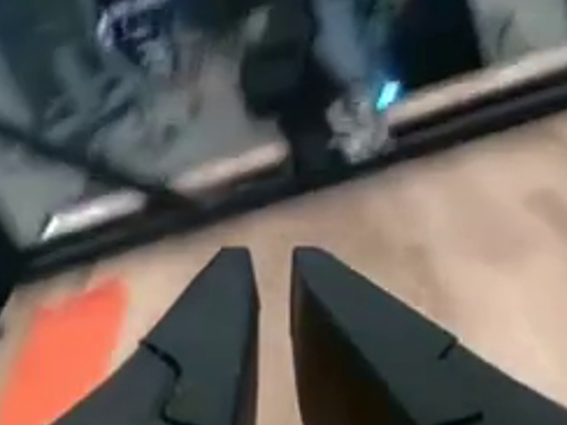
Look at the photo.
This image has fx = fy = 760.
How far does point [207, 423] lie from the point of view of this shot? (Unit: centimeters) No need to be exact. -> Estimated at 6 centimeters.
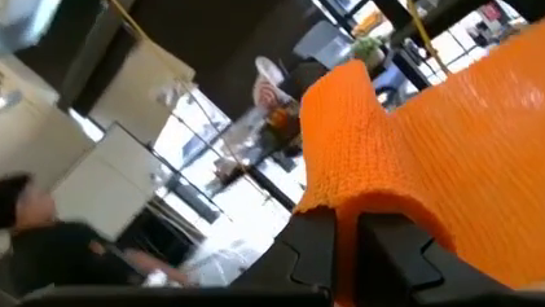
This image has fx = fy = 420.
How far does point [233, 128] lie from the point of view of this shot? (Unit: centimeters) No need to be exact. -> Estimated at 298 centimeters.
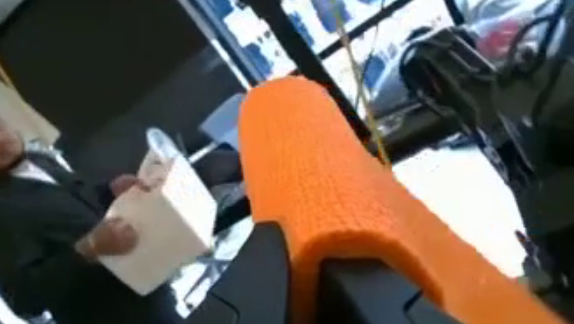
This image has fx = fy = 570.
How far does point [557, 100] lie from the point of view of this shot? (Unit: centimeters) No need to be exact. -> Estimated at 39 centimeters.
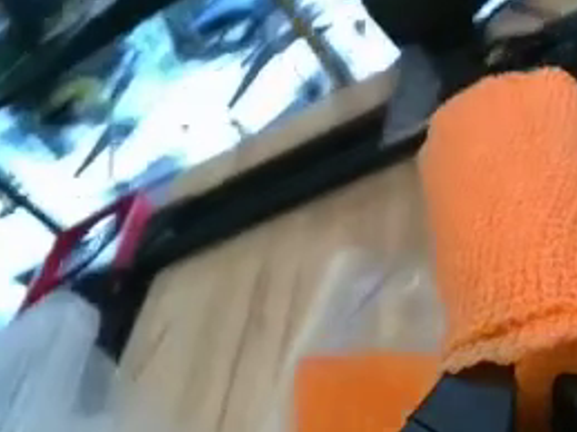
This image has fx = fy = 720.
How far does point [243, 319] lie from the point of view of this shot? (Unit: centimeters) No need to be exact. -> Estimated at 59 centimeters.
